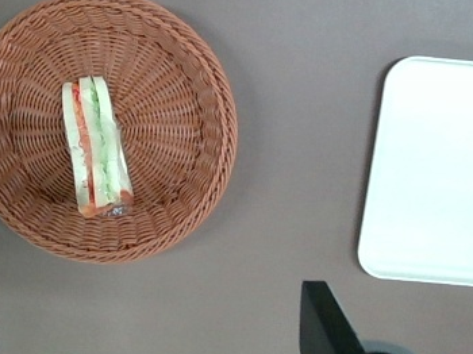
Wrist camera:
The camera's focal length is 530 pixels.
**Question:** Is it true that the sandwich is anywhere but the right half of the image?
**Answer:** Yes

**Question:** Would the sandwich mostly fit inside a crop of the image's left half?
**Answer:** Yes

